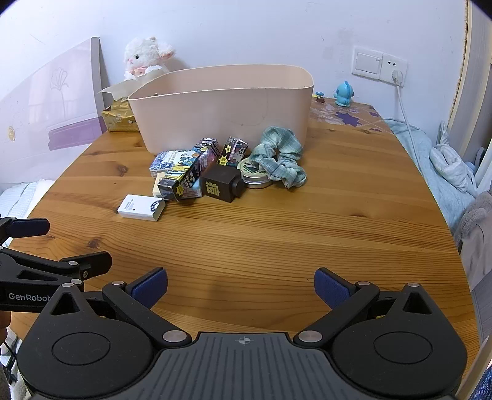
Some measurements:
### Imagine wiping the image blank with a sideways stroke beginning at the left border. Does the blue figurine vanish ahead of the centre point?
no

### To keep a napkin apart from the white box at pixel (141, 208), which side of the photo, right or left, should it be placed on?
right

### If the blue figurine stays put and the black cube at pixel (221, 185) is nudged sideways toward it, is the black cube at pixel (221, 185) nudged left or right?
right

